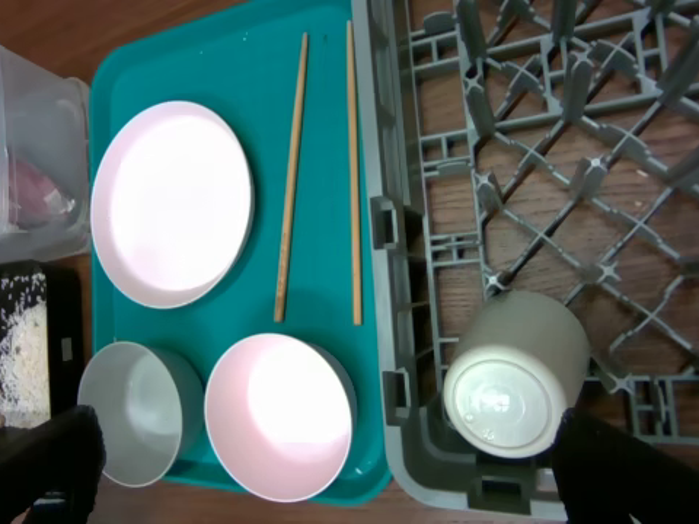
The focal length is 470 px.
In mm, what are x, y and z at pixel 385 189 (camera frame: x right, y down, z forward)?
(20, -40, 263)

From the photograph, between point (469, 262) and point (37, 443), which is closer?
point (37, 443)

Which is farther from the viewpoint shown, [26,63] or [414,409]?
[26,63]

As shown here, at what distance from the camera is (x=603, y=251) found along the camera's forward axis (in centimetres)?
30.6

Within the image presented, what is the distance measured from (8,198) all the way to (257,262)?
0.21 m

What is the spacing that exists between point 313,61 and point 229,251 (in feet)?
0.57

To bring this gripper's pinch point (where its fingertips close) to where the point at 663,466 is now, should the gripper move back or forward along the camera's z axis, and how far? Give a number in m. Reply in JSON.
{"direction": "back", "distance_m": 0.024}

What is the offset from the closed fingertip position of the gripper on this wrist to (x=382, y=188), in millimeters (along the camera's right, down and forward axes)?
(23, -75, 166)

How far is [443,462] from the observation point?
0.894 feet

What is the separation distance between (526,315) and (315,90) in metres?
0.25

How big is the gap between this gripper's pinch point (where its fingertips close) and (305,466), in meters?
0.29

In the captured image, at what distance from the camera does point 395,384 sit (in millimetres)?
258

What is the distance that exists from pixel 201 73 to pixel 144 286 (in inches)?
8.07

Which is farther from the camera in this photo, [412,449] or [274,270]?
[274,270]

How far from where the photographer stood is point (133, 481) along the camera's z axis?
15.16 inches

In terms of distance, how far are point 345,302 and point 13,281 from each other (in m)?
0.41

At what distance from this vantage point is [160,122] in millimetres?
427

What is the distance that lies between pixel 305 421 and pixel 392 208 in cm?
19.3

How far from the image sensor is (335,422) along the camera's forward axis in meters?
0.35

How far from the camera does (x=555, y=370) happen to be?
21.7cm

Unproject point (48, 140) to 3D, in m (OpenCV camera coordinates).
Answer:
(-0.286, -0.116, 0.432)

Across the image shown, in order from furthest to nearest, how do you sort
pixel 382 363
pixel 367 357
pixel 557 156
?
pixel 367 357, pixel 557 156, pixel 382 363

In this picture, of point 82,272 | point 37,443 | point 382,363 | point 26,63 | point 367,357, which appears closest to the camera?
point 37,443

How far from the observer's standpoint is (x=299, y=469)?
35.4cm

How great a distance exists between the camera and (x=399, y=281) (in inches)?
10.61

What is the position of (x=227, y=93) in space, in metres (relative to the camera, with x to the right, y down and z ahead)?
(-0.109, -0.152, 0.419)

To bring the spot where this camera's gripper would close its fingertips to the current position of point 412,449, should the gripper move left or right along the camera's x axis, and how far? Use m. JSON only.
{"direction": "right", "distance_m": 0.040}
